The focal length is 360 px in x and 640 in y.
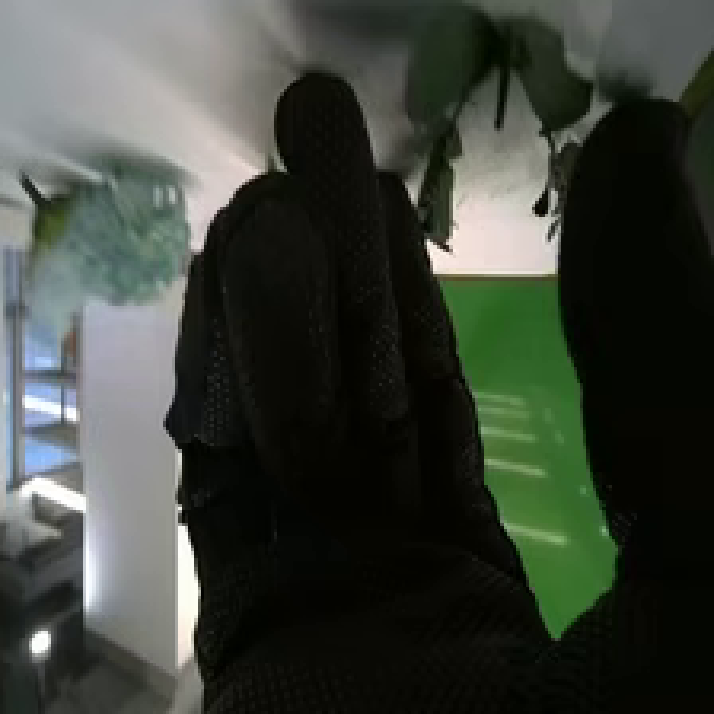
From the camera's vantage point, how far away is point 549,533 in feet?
3.61

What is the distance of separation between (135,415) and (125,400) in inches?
4.77

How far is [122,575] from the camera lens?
3.00 m

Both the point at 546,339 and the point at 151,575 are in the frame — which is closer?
the point at 546,339

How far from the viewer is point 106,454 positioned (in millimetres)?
3022

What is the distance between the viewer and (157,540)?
290.5 centimetres

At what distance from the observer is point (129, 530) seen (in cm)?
297.5

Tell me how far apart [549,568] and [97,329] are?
3432 millimetres

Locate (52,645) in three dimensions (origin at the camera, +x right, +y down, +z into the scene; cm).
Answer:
(-269.5, 143.5, 312.9)

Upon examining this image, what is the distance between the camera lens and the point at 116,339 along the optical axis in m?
2.96

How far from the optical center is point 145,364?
9.500 feet

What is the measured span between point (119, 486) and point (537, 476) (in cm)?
321.0

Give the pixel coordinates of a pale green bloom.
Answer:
(135, 237)

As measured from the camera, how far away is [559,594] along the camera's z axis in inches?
43.10

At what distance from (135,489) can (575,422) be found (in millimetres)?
3168

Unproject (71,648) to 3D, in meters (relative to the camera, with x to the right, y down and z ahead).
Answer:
(-2.539, 1.457, 3.139)

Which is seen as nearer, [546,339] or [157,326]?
[546,339]

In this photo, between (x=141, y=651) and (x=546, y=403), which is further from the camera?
(x=141, y=651)
